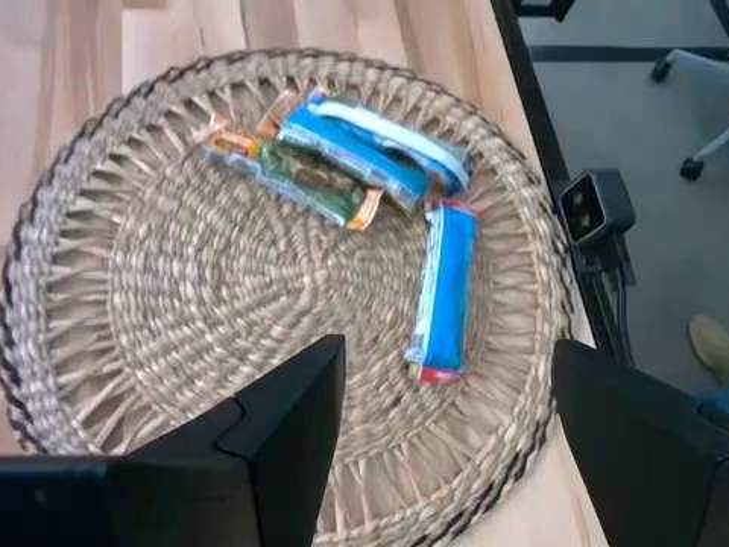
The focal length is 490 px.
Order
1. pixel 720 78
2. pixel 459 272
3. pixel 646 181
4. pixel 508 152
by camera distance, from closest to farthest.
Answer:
pixel 459 272 < pixel 508 152 < pixel 646 181 < pixel 720 78

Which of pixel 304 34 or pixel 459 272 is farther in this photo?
pixel 304 34

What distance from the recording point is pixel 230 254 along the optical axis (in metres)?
0.339

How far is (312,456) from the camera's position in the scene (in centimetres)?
8.1

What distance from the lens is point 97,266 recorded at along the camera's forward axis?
327 millimetres

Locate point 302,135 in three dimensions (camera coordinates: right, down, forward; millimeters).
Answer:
(-42, -95, 346)

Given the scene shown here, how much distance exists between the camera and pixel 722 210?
1435mm

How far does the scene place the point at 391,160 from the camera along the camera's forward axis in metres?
0.351

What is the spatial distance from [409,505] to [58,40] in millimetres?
413

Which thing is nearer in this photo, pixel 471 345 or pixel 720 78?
pixel 471 345

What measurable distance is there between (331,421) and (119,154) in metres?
0.326

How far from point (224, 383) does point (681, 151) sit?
1695 mm

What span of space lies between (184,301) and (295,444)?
0.271 meters

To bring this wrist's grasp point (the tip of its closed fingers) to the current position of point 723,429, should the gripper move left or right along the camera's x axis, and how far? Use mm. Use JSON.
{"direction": "right", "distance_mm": 27}

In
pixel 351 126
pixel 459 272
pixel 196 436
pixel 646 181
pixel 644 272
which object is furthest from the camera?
pixel 646 181

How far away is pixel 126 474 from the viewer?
3.8 cm

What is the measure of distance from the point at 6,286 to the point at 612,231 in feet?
1.289

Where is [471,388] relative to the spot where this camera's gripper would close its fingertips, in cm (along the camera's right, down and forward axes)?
(5.1, 5.7, 21.8)

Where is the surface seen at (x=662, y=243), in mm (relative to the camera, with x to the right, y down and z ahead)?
(883, -88, 1369)

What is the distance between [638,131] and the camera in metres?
1.506

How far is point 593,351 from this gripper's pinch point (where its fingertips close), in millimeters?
29

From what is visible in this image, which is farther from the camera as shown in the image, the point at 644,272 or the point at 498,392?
the point at 644,272

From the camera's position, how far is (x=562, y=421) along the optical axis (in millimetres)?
97

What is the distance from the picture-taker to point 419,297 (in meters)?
0.342

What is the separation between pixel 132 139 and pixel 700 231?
1.577 m

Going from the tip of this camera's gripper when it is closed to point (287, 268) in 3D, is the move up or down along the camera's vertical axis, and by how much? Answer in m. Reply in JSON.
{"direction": "up", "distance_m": 0.023}

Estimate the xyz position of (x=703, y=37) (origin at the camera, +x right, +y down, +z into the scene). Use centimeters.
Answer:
(127.1, -88.8, 171.5)
